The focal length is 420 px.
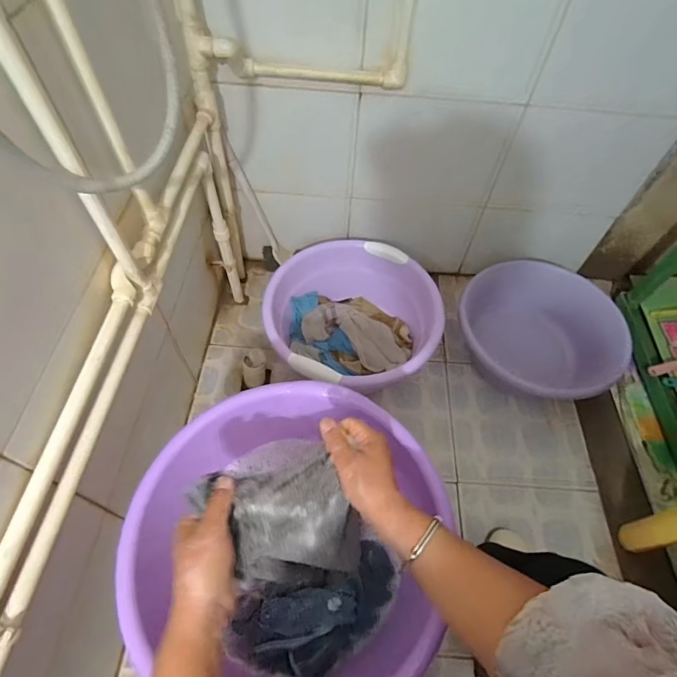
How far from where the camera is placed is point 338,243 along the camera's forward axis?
1.049 m

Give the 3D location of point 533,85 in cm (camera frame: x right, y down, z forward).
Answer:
(36.3, -47.1, 78.4)

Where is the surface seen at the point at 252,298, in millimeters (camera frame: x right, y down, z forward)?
(-230, -107, 1135)

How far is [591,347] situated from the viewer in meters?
0.987

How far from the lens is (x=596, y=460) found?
0.929 m

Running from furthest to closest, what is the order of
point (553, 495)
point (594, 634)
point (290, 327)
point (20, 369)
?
point (290, 327), point (553, 495), point (20, 369), point (594, 634)

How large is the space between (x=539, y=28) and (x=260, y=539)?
880 millimetres

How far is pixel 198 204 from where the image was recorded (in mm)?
900

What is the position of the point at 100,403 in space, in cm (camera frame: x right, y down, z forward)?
(-29.9, 8.2, 53.1)

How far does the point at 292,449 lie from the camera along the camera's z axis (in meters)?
0.629

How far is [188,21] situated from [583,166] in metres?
0.837

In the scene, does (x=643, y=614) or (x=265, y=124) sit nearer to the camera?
(x=643, y=614)

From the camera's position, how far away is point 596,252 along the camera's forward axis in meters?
1.115

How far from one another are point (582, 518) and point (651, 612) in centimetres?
59.7

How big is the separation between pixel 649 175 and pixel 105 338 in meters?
1.114

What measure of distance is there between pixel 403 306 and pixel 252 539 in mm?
736

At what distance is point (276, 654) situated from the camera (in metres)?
0.487

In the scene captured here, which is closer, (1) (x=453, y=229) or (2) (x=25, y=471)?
(2) (x=25, y=471)

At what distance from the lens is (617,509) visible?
87.9cm

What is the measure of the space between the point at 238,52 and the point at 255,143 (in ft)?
0.719

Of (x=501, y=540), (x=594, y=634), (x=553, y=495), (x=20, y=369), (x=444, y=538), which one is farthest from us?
(x=553, y=495)

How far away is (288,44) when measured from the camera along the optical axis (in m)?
0.830
